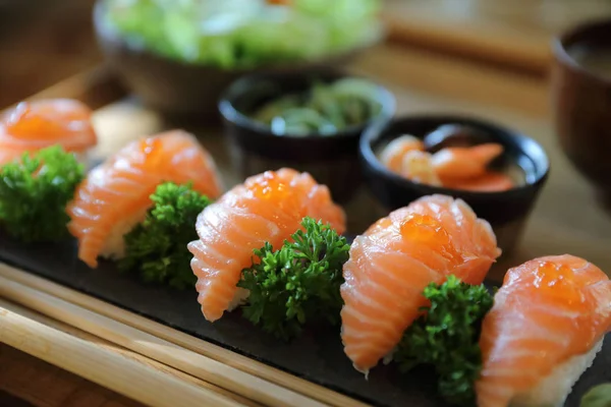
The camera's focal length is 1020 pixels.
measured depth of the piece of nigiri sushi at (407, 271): 34.7 cm.
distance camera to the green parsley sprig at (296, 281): 35.2 cm.
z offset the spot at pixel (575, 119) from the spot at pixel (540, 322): 10.4 cm.
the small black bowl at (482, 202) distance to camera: 40.0 cm.
